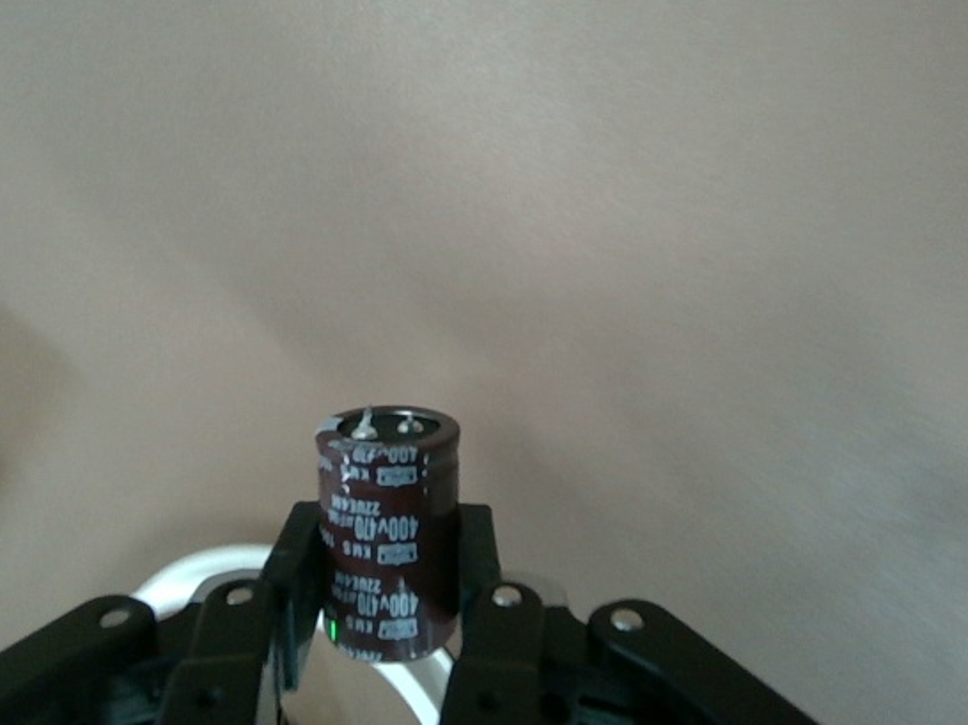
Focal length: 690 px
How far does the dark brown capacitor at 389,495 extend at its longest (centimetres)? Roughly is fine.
Maybe 5 cm.

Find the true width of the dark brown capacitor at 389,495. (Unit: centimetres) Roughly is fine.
My estimate is 3 cm.

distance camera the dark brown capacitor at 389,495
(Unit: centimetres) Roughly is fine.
It's about 13 cm away.

